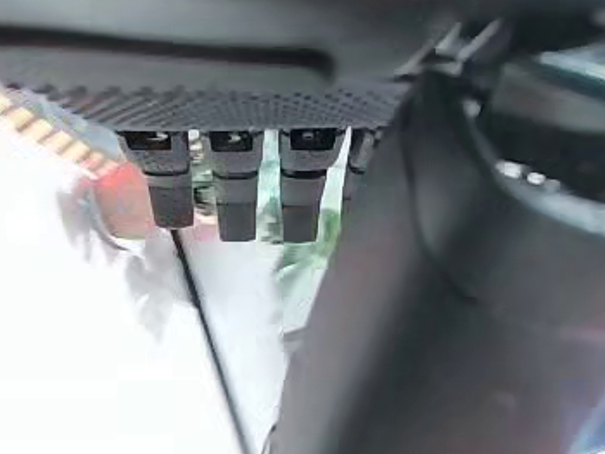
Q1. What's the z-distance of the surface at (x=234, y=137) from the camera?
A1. I'd estimate 0.135m.

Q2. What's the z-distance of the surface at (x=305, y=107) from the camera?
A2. I'd estimate 0.073m.

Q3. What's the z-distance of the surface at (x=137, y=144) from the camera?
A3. I'd estimate 0.127m.

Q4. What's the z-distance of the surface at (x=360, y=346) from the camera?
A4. I'd estimate 0.062m.

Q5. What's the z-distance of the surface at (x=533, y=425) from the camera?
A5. I'd estimate 0.059m.

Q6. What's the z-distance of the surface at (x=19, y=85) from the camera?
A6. I'd estimate 0.064m.

